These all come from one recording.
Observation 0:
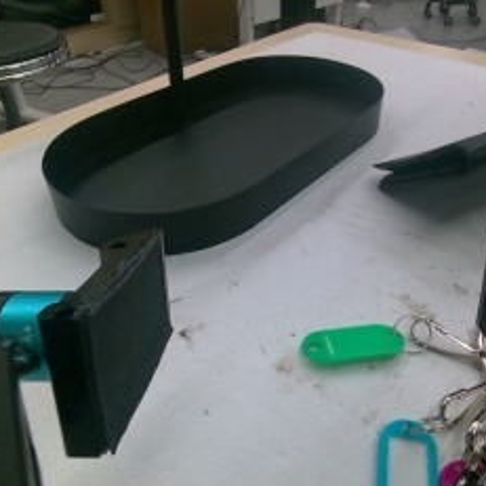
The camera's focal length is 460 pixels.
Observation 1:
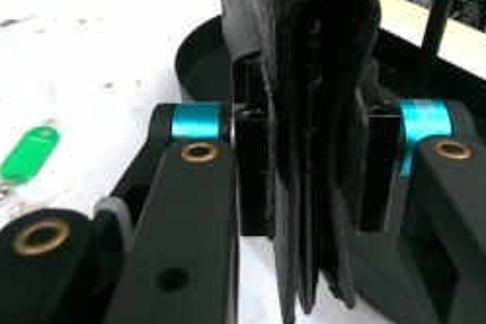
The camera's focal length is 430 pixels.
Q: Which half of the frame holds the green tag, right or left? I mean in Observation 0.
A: Right.
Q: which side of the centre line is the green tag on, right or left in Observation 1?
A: Left.
